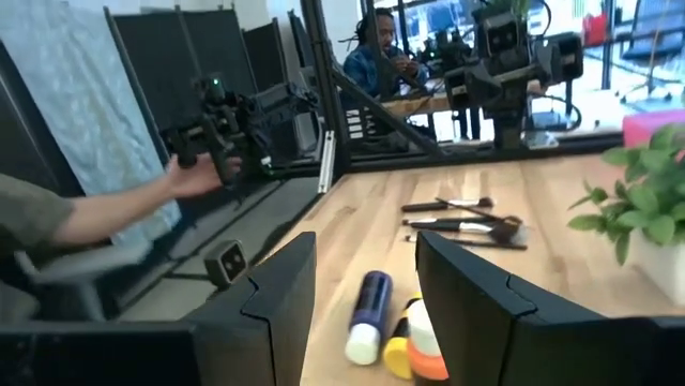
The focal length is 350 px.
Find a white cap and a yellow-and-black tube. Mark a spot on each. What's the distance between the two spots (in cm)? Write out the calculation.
White cap: pixel (362, 344), depth ≈ 29.2 cm
Yellow-and-black tube: pixel (396, 360), depth ≈ 27.7 cm
Difference across the image ≈ 2.7 cm
Depth difference = 29.2 - 27.7 = 1.5 cm
Straight-line distance = sqrt(difference across the image^2 + depth difference^2) = sqrt(2.7^2 + 1.5^2) = 3.1 cm
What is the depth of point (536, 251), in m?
0.401
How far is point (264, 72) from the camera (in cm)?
358.8
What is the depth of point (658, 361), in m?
0.037
